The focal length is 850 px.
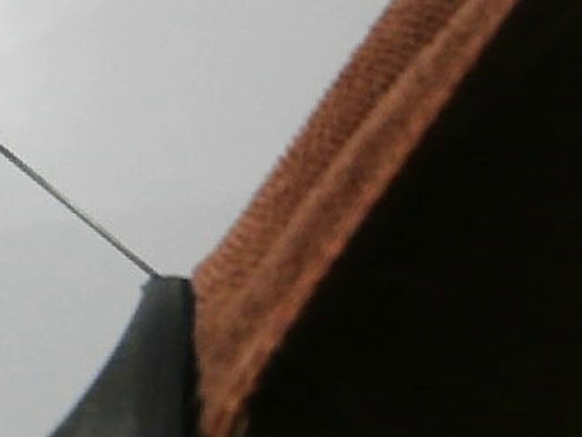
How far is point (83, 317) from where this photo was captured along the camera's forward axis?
68.3cm

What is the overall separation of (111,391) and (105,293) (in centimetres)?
61.1

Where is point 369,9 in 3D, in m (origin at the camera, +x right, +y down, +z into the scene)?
(0.065, -0.172, 0.699)

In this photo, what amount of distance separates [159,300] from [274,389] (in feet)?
0.082

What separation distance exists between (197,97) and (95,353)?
0.728 feet

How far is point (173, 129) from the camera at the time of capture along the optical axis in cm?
69.5

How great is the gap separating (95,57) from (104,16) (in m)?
0.038

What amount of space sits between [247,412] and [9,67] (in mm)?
686

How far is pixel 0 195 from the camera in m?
0.699

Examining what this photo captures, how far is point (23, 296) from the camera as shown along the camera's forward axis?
688 millimetres

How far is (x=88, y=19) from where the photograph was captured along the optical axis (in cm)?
71.1

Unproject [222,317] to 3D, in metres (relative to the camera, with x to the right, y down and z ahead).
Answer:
(-0.008, 0.012, 0.103)

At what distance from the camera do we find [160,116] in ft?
2.285

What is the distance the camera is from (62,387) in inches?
26.70

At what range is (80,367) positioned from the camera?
0.679 metres

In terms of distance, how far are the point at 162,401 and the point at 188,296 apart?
0.082 ft

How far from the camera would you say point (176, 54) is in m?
0.702

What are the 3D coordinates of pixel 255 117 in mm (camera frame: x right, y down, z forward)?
(-28, -82, 692)
